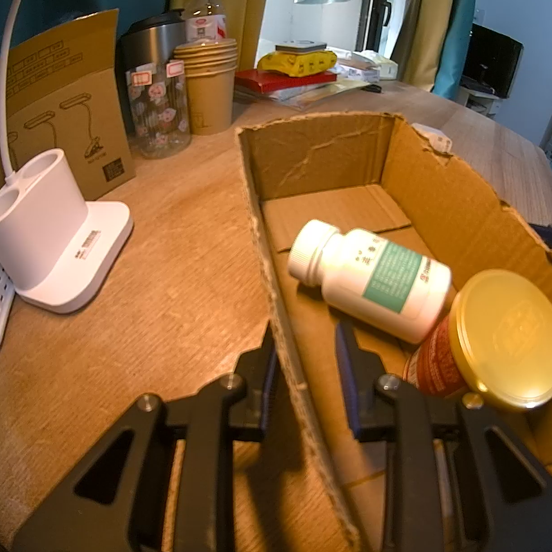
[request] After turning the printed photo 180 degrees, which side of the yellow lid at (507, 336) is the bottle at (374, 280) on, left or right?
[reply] Right
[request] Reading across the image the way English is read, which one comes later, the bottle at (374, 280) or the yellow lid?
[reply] The yellow lid
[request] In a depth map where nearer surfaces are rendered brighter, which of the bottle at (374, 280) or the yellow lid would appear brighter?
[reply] The yellow lid
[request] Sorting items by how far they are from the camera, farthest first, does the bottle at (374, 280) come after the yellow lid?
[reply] No
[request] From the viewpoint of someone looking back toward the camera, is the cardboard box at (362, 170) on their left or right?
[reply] Left
